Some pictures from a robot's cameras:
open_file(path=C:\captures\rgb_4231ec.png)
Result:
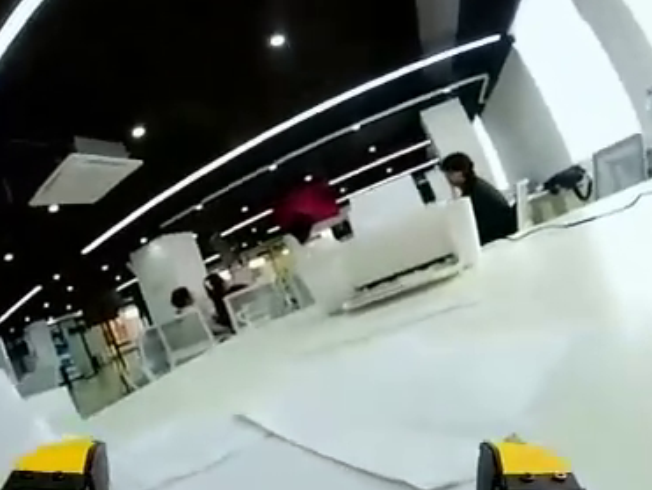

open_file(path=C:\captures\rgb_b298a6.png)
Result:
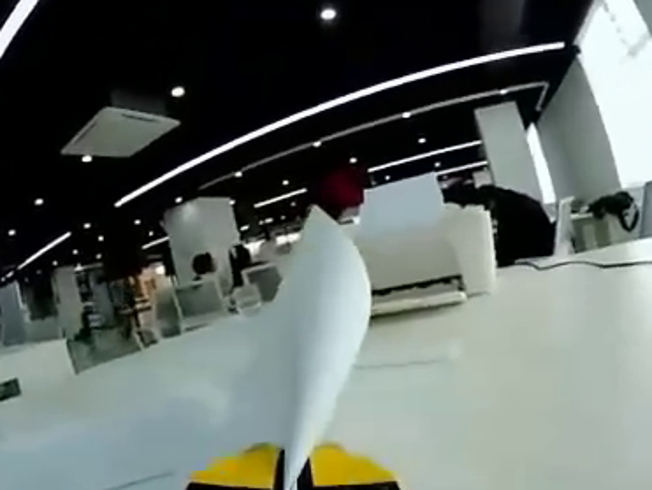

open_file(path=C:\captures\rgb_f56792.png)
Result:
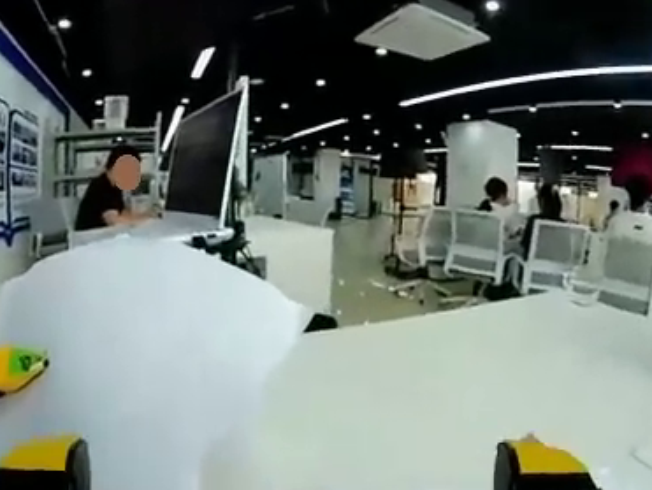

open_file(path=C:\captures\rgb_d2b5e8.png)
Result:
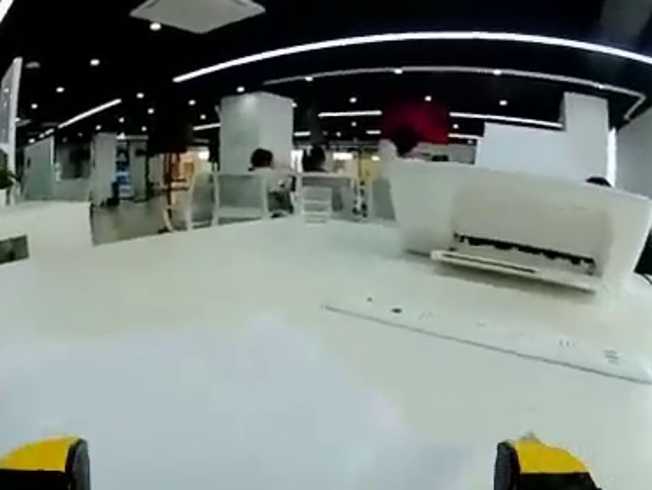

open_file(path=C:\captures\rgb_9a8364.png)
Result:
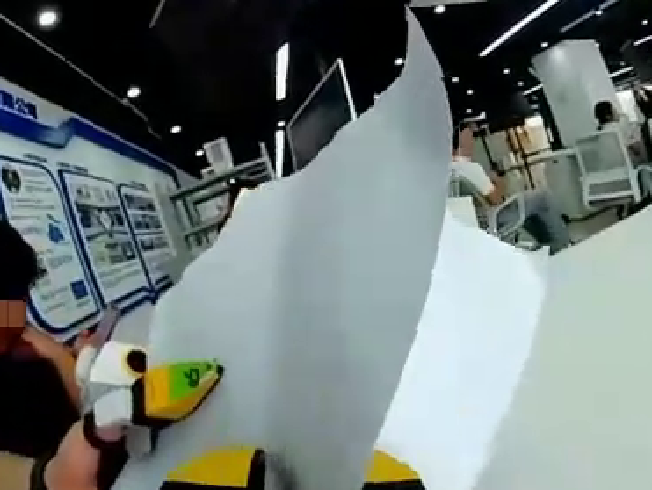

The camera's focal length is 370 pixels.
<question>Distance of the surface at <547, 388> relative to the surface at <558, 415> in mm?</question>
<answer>33 mm</answer>
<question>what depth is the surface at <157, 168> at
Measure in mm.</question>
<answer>4628 mm</answer>
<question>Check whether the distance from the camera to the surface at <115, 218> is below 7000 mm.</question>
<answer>Yes</answer>
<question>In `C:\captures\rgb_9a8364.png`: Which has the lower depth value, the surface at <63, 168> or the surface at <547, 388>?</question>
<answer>The surface at <547, 388></answer>
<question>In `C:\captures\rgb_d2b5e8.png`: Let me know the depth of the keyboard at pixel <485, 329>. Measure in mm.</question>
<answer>284 mm</answer>
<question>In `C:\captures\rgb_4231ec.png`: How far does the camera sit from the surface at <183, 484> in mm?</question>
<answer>225 mm</answer>
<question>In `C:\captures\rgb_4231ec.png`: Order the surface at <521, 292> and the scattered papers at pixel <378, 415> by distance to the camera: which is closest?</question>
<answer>The scattered papers at pixel <378, 415></answer>
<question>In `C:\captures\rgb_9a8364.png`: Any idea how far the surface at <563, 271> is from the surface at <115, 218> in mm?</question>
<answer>3228 mm</answer>
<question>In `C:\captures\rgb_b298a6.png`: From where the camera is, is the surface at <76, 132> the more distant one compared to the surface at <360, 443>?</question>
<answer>Yes</answer>
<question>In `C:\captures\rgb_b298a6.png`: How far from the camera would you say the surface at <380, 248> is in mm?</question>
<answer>679 mm</answer>
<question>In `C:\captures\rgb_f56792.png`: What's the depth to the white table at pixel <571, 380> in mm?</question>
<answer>391 mm</answer>
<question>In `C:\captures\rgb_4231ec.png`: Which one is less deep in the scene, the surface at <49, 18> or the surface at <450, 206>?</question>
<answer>The surface at <450, 206></answer>
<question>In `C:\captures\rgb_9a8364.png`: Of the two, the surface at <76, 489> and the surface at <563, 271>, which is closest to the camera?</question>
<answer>The surface at <76, 489></answer>
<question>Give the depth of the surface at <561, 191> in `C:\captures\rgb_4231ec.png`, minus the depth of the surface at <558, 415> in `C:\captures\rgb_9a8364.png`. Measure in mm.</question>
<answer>2485 mm</answer>
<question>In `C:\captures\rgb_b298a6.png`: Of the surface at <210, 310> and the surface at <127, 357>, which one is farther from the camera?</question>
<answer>The surface at <210, 310></answer>
